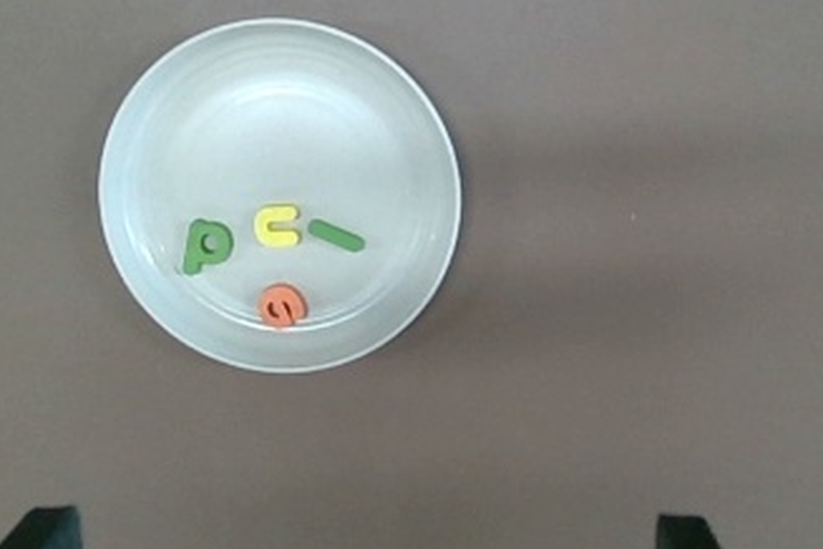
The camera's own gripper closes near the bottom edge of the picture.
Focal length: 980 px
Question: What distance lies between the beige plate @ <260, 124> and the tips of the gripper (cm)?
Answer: 40.6 cm

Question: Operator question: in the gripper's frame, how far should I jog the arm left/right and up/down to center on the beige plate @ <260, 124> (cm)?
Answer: left 8.7 cm, up 4.6 cm

